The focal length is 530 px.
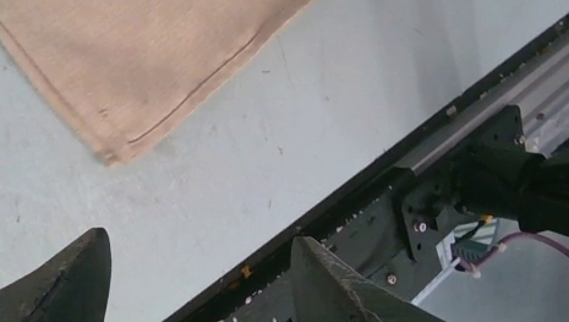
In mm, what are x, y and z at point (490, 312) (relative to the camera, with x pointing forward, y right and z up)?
(618, 225, -170)

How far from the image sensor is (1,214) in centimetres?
26.5

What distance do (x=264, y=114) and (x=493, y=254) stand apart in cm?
33.9

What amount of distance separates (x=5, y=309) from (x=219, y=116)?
0.907ft

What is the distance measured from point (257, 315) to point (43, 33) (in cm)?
24.7

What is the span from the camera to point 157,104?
12.65 inches

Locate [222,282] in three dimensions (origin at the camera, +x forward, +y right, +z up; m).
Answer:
(0.371, -0.045, -0.087)

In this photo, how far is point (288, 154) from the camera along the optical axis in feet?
1.304

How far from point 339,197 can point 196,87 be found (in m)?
0.166

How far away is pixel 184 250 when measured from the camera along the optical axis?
1.133ft

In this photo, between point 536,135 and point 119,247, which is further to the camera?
point 536,135

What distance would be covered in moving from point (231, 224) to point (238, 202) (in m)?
0.016

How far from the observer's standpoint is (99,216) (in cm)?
30.3

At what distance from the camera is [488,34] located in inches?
21.69

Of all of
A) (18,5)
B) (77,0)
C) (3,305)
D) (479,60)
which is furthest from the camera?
(479,60)

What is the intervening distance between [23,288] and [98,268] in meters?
0.035

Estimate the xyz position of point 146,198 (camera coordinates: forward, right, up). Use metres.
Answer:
(0.323, -0.088, -0.024)

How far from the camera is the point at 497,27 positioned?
0.560m

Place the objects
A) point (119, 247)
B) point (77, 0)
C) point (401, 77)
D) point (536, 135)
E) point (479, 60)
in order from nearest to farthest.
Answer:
point (77, 0)
point (119, 247)
point (401, 77)
point (479, 60)
point (536, 135)

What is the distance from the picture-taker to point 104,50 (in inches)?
11.62

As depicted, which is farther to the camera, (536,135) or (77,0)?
(536,135)

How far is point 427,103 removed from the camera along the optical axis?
0.501 m

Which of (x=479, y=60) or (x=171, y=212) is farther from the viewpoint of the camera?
(x=479, y=60)
